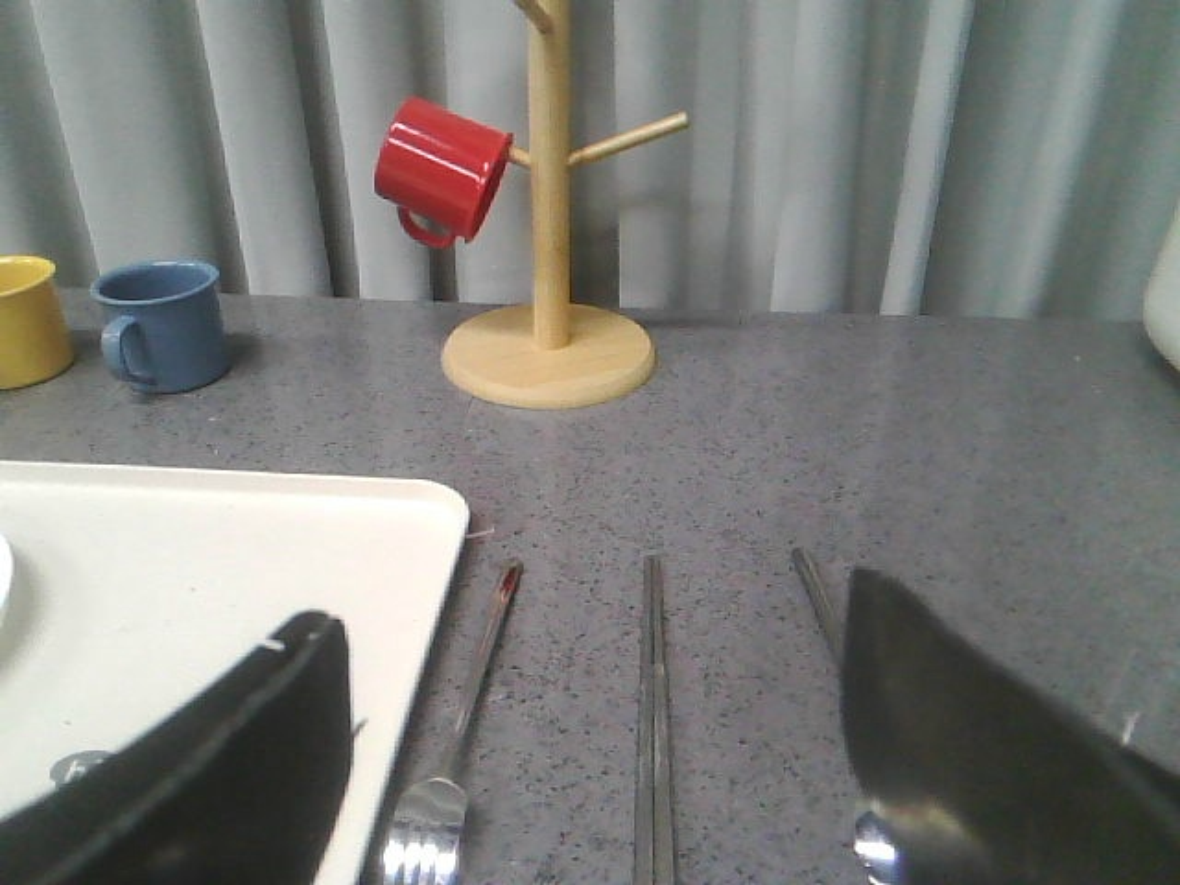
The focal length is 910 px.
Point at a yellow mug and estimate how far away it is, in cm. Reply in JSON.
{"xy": [34, 336], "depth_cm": 58.8}
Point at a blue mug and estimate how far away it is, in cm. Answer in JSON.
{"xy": [161, 332], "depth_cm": 56.4}
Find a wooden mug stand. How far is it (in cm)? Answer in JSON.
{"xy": [550, 351], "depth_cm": 62.0}
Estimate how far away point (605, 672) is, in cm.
38.3
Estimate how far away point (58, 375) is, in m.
0.608
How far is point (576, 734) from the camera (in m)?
0.355
